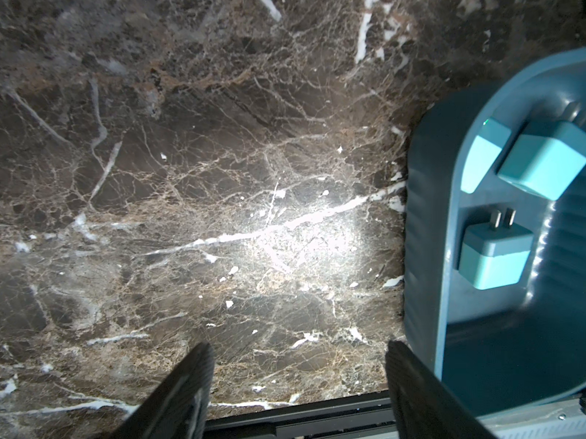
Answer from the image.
For the fingers to point straight at the light blue plug seen at column 552, row 151, how much horizontal and vertical travel is needed? Reply in plain English.
=> Translate 17.5 cm right and 4.8 cm up.
how far is the light blue plug seen at column 552, row 151 in front of gripper along the direction its pointing
Reply in plain English.
=> The light blue plug seen at column 552, row 151: 10.7 cm.
